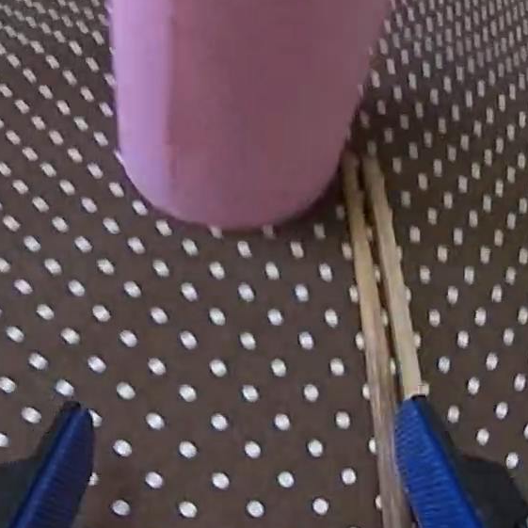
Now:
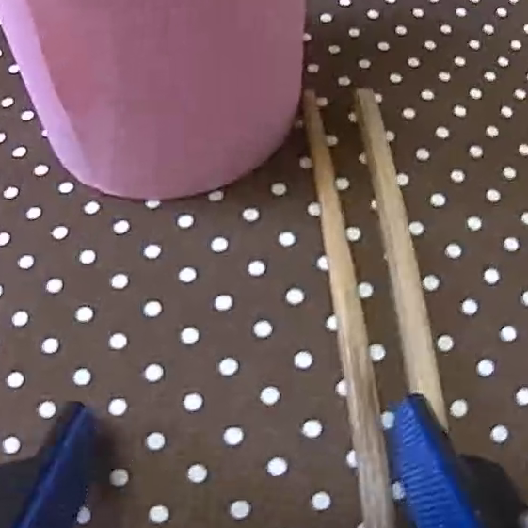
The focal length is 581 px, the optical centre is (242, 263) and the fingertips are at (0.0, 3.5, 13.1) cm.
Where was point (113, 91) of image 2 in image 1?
[212, 136]
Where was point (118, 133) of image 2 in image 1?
[205, 169]
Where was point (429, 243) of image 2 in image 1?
[434, 287]
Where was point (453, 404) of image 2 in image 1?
[449, 411]
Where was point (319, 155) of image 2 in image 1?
[353, 206]
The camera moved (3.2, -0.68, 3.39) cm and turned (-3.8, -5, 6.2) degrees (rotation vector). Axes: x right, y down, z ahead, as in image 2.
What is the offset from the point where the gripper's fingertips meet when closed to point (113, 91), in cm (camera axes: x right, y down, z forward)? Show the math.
In image 1: (212, 136)
Lens distortion: small
Without the rotation = (212, 136) rotated by (3.8, 5, -6.2) degrees = (247, 97)
Parallax in x = 247 - 113 = 134 px
Pixels from centre = 247 - 242 = 5 px
Depth = (focal length × move right - pixels from centre × move ahead) / parallax = (581 × 3.2 - 5 × 3.39) / 134 = (1859.2 - 16.95) / 134 = 1842.25 / 134 = 13.7 cm
Right of the camera ≈ -3.2 cm
Down from the camera ≈ -4.3 cm
Offset = (right, down, depth) - fingertips = (-3.2, -4.3, 13.7) - (0.0, 3.5, 13.1) = (-3.2, -7.8, 0.6) cm
Would the fingertips close on that exact spot? no
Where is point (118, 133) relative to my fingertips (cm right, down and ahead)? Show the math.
In image 1: (205, 169)
Lens distortion: small
Without the rotation = (205, 169) rotated by (3.8, 5, -6.2) degrees = (243, 131)
Parallax in x = 243 - 118 = 125 px
Pixels from centre = 243 - 242 = 1 px
Depth = (focal length × move right - pixels from centre × move ahead) / parallax = (581 × 3.2 - 1 × 3.39) / 125 = (1859.2 - 3.39) / 125 = 1855.81 / 125 = 14.8 cm
Right of the camera ≈ -3.3 cm
Down from the camera ≈ -3.5 cm
Offset = (right, down, depth) - fingertips = (-3.3, -3.5, 14.8) - (0.0, 3.5, 13.1) = (-3.3, -7.0, 1.7) cm
Would the fingertips close on that exact spot? no
